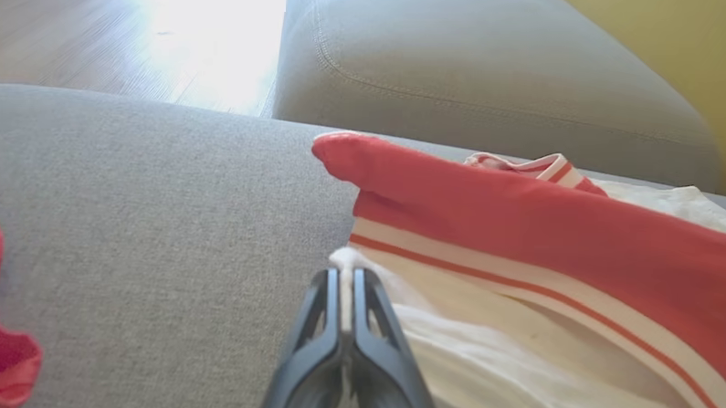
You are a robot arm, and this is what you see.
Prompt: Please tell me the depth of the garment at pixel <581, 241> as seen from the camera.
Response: 6.5 in

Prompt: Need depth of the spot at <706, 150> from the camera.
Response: 22.9 in

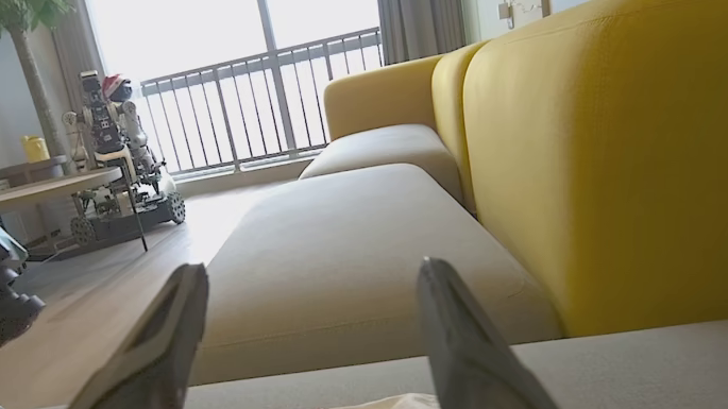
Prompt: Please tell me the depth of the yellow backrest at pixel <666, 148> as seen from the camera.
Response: 21.0 in

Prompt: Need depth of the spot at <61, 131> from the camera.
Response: 110.4 in

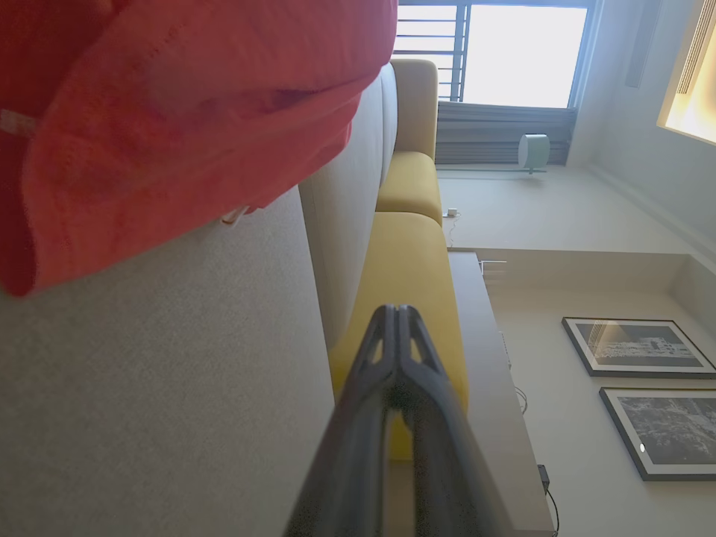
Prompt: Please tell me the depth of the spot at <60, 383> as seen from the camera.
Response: 5.7 in

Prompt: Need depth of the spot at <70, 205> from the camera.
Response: 5.2 in

